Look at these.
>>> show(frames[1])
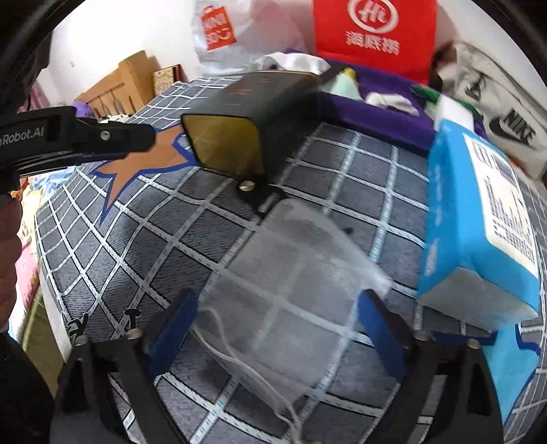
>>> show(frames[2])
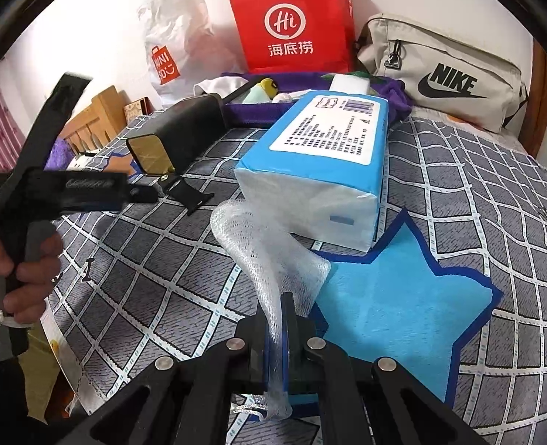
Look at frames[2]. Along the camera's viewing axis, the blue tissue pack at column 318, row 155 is 12.8 centimeters out.
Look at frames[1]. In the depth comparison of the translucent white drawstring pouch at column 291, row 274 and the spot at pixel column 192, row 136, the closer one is the translucent white drawstring pouch at column 291, row 274.
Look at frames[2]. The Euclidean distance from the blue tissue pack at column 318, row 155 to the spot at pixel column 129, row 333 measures 17.8 centimeters.
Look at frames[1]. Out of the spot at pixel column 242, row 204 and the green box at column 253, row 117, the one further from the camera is the spot at pixel column 242, row 204.
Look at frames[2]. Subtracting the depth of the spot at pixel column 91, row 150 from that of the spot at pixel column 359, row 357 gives -98.1 centimeters.
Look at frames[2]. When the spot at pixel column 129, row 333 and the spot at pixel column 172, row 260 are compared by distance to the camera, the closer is the spot at pixel column 129, row 333.
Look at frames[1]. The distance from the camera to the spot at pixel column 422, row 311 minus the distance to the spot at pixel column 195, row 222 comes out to -4.8 centimeters.
